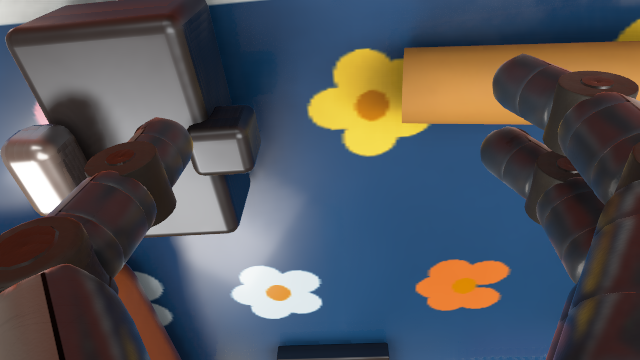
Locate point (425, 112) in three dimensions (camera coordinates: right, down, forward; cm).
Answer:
(5.9, -3.8, 22.5)

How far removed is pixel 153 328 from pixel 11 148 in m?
0.235

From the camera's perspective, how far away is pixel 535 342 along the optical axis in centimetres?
42.7

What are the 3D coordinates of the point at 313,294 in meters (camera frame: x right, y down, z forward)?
(-0.006, 0.111, 0.389)

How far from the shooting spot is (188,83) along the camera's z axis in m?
0.203

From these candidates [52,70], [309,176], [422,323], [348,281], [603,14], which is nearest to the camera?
[52,70]

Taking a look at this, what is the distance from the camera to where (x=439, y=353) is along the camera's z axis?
1.455 feet

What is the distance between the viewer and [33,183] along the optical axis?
0.203m

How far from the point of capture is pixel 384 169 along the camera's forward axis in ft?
0.989

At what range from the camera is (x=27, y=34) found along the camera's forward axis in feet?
0.628

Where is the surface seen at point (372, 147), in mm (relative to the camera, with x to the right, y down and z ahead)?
(38, -24, 290)

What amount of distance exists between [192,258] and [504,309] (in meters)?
0.304

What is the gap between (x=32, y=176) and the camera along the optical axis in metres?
0.201

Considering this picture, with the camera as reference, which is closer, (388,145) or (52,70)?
(52,70)

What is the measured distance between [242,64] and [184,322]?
0.961 ft

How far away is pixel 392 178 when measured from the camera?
0.306 metres

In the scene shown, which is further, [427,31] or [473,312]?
[473,312]

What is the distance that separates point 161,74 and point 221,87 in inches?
1.94

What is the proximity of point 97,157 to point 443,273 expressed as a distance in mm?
325

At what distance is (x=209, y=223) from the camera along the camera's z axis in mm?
257

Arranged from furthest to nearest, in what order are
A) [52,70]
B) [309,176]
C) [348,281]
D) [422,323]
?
[422,323], [348,281], [309,176], [52,70]

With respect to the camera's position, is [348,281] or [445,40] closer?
[445,40]

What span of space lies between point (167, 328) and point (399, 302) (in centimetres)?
24.6
